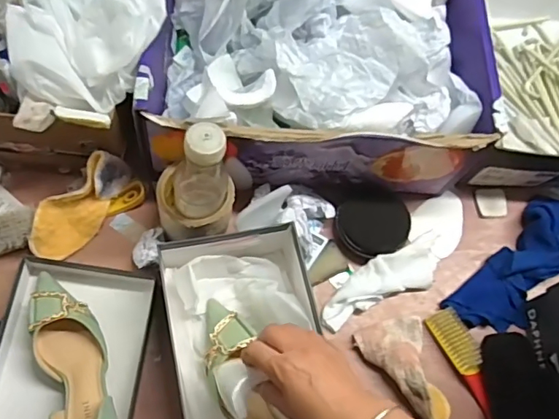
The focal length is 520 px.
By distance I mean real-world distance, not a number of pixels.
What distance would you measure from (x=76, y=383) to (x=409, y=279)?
413mm

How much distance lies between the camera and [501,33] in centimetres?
86.7

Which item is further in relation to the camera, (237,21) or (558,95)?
(558,95)

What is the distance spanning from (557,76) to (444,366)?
45.7cm

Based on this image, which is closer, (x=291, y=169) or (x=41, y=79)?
(x=41, y=79)

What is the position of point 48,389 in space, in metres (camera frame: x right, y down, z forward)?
(-0.267, 0.207, 0.556)

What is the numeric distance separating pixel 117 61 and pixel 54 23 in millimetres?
82

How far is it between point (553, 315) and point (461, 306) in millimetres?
96

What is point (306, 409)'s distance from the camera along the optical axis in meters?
0.434

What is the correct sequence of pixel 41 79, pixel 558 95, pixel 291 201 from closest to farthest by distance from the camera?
pixel 41 79 < pixel 291 201 < pixel 558 95

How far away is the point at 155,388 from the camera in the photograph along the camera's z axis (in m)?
0.580

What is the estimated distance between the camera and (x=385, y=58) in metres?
0.605

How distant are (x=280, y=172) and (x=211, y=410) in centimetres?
29.9

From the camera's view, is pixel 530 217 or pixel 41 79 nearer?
pixel 41 79

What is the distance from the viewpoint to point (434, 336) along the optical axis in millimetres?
642

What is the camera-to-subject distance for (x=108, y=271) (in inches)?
23.96

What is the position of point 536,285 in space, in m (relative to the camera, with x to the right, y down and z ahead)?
(0.316, 0.100, 0.689)

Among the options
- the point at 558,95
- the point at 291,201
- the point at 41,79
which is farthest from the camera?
the point at 558,95

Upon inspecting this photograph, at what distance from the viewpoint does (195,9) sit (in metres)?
0.717

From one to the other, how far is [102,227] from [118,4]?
25.7 centimetres

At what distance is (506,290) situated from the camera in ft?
2.209

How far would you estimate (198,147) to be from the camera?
50.3cm

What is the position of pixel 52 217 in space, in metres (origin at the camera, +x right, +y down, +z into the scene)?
(-0.277, 0.011, 0.609)
